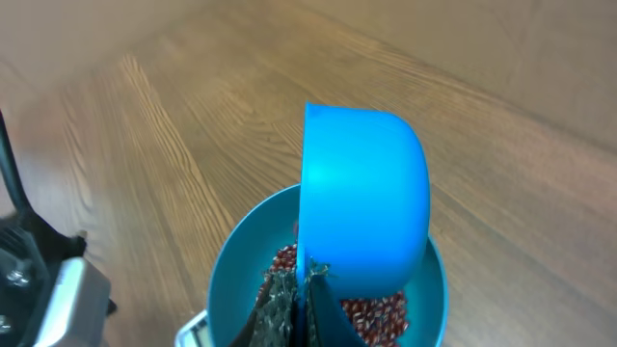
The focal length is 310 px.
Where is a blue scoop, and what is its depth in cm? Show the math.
Location: (364, 193)
Edges: (300, 199), (429, 206)
Size in pixels = √((429 - 300)² + (206 - 199)²) = 129 px
Physical size ≈ 4.3 cm
Depth = focal length · physical size / size in pixels = 310 · 4.3 / 129 = 10.3 cm
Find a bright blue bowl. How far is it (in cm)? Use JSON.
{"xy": [262, 232], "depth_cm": 27.7}
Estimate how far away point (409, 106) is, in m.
0.44
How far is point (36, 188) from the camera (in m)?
0.53
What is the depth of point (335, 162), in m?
0.10
